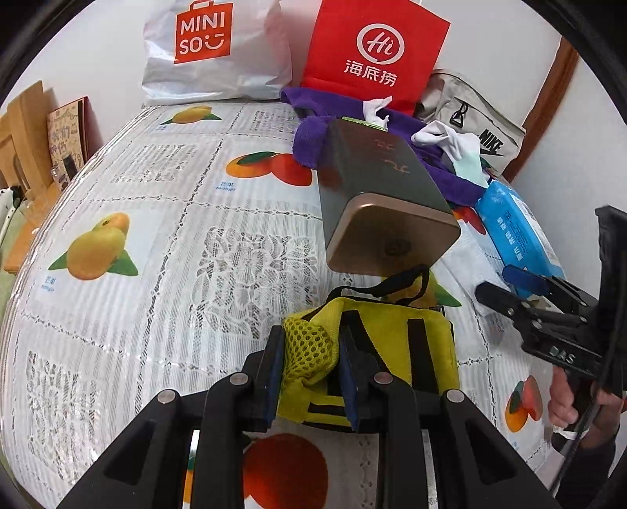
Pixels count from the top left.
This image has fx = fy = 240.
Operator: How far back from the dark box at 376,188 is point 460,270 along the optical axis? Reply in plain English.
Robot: Depth difference is 7.4 centimetres.
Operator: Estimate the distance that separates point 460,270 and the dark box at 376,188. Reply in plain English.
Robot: Estimated: 13.9 centimetres.
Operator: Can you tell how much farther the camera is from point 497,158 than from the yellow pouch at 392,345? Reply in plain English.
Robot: It's 28.2 centimetres deeper.
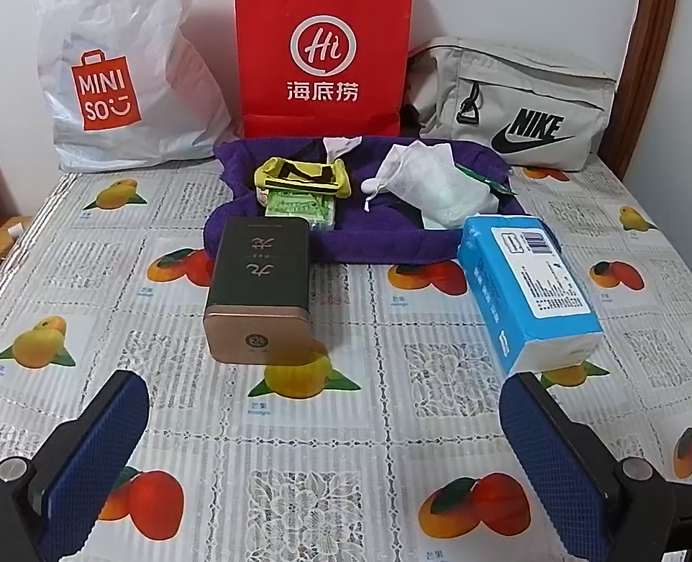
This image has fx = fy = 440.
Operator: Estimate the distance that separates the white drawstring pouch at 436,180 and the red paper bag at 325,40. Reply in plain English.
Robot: Estimated: 23.5 centimetres.
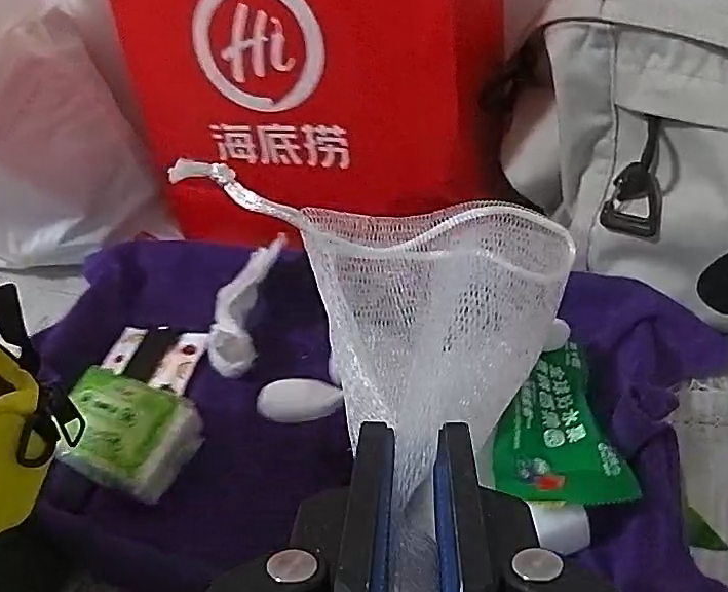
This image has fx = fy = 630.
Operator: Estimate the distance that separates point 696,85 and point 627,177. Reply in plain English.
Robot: Estimated: 6.2 centimetres.
